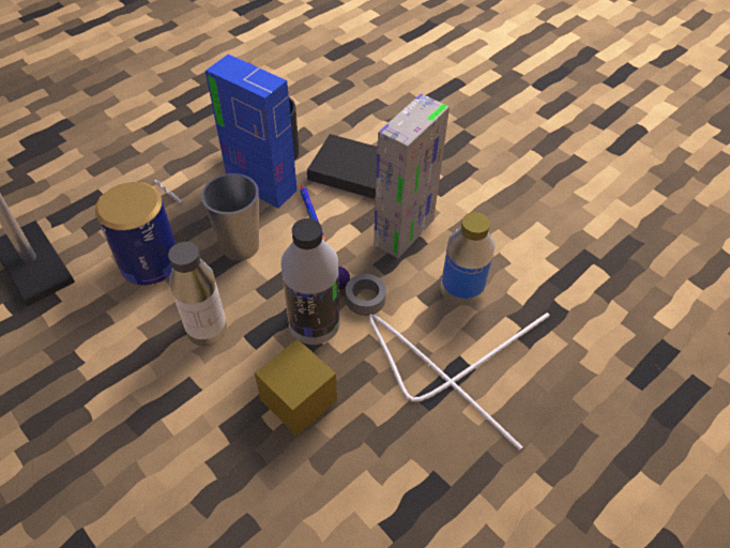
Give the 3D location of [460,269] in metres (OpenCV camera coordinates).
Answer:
(0.107, -0.005, 0.763)

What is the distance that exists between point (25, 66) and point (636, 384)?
102.5 centimetres

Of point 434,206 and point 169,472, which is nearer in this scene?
point 169,472

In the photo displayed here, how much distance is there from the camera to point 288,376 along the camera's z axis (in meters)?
0.684

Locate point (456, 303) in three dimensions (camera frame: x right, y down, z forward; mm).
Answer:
(109, 35, 813)

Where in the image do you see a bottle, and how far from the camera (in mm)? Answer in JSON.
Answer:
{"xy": [310, 284], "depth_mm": 687}

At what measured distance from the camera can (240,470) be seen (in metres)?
0.683

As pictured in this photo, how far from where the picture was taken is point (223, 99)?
2.669 feet

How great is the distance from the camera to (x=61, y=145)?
0.980 metres

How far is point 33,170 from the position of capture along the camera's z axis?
3.106 ft

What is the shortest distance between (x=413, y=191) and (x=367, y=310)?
0.490 ft

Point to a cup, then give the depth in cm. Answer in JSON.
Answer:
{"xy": [237, 224], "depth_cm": 78.8}

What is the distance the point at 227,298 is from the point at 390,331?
20.1cm

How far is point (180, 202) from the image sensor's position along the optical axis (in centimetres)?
90.5

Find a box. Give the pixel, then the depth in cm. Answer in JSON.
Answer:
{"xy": [254, 126], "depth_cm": 81.4}

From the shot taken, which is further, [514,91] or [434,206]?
[514,91]

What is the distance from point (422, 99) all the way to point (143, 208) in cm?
33.4

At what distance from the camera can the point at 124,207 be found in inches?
29.74

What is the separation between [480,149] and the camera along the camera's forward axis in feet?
3.234
